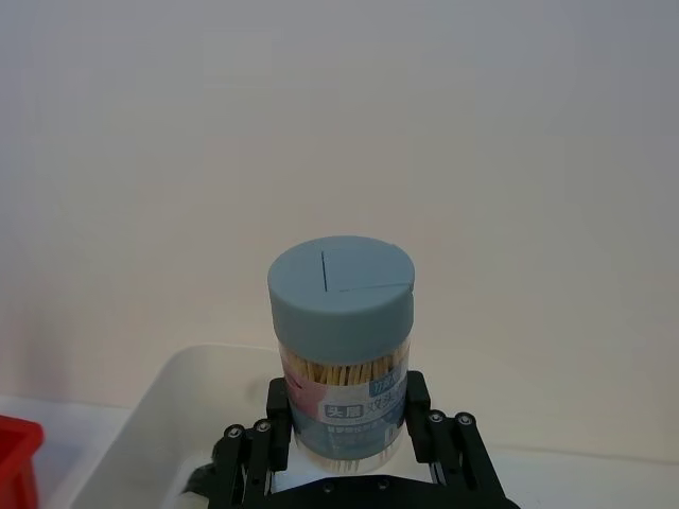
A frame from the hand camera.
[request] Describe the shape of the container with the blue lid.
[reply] A cylinder
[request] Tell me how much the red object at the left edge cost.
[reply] Can't tell from the photo
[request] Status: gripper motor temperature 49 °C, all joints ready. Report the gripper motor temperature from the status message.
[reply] 49 °C
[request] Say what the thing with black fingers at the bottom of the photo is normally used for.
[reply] Gripping and holding objects
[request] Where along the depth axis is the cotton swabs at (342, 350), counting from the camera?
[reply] roughly 11.5 cm
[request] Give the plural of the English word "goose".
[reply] Geese
